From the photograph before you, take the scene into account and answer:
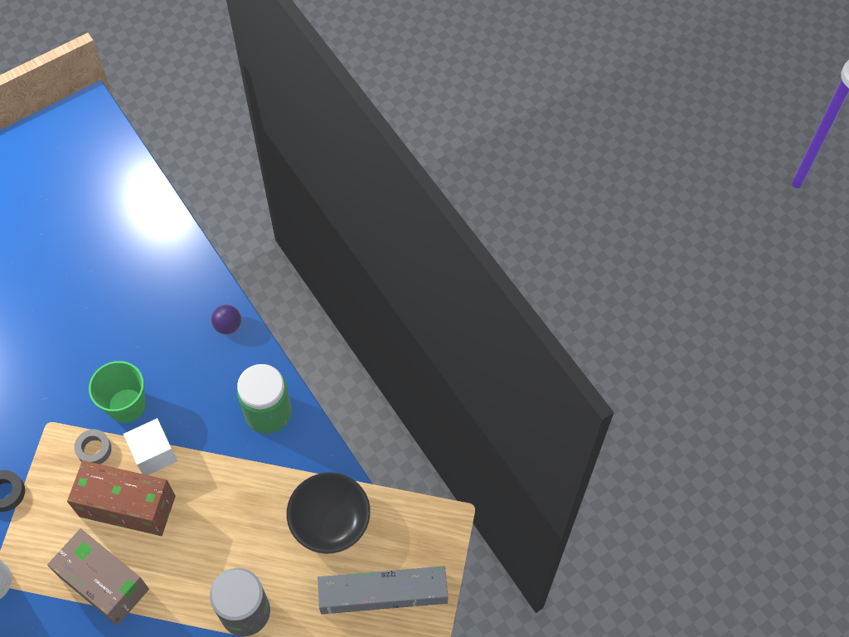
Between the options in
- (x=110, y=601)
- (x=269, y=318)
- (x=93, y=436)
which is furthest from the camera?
(x=269, y=318)

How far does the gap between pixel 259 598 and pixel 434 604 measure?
0.876 feet

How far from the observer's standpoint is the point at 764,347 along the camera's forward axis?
3.023 m

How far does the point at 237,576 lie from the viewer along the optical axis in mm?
1778

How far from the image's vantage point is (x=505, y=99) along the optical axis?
3.342 meters

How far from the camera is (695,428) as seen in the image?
2.930m

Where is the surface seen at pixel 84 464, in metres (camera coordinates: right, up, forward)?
(-0.507, -0.217, 1.886)

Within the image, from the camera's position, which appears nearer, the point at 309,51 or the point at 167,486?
the point at 167,486

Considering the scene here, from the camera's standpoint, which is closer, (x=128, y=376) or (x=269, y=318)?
(x=128, y=376)

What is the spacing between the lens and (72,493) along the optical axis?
186.6 centimetres

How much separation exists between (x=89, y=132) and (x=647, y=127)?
159.2 centimetres

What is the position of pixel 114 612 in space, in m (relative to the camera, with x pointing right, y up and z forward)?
(-0.444, -0.421, 1.814)

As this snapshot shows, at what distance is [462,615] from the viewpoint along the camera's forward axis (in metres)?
2.735

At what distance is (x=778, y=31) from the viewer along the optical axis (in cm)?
344.7

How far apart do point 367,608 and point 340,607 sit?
0.142ft

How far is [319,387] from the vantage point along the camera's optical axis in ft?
9.753

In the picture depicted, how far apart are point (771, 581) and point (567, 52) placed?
149.0 cm
